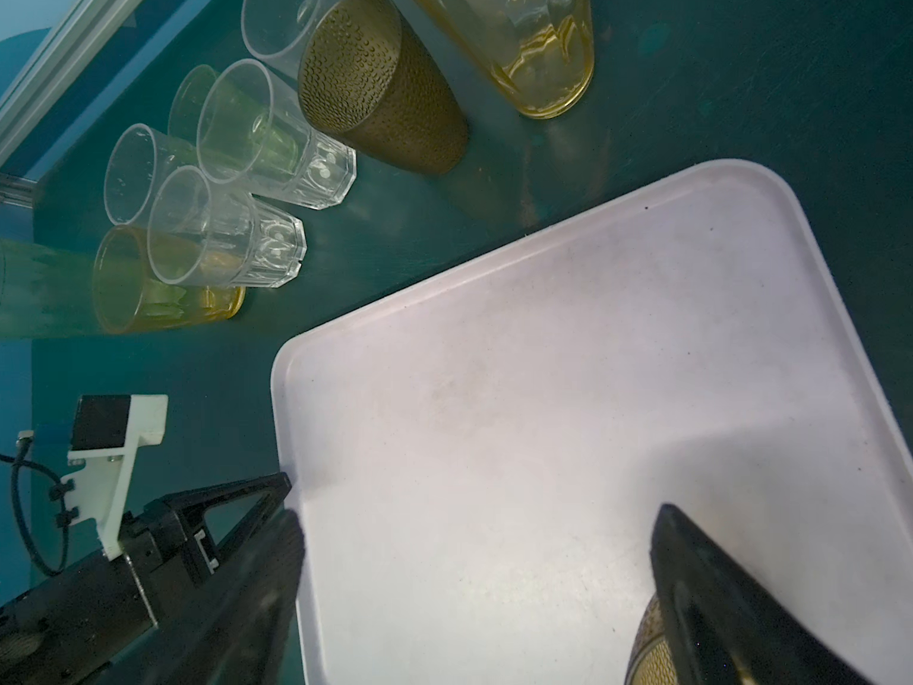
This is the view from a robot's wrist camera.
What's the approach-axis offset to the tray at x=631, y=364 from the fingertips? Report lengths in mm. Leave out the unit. 132
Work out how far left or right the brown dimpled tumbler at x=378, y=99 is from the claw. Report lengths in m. left by 0.049
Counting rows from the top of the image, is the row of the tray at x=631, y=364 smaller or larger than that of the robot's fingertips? Smaller
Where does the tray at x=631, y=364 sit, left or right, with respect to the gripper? right
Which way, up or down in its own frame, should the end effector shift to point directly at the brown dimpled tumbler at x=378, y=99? up
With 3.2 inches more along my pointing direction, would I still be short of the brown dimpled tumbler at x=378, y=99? Yes
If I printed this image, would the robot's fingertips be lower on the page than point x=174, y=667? No
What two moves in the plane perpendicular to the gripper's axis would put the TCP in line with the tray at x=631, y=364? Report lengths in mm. right by 94, down by 41
